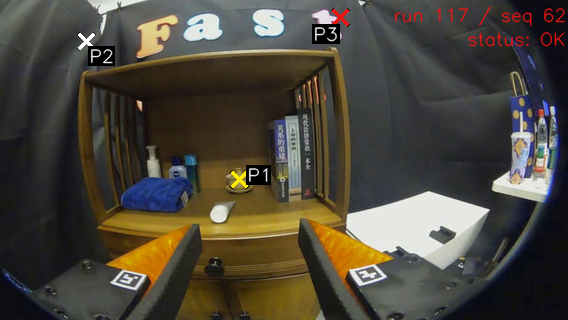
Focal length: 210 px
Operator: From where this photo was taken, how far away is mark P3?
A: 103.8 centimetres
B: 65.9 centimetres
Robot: A
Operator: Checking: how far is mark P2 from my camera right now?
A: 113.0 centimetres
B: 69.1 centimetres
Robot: B
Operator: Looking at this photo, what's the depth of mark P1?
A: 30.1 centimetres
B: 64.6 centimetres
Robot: B
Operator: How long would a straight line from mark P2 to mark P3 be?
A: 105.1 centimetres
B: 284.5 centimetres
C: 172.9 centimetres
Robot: C
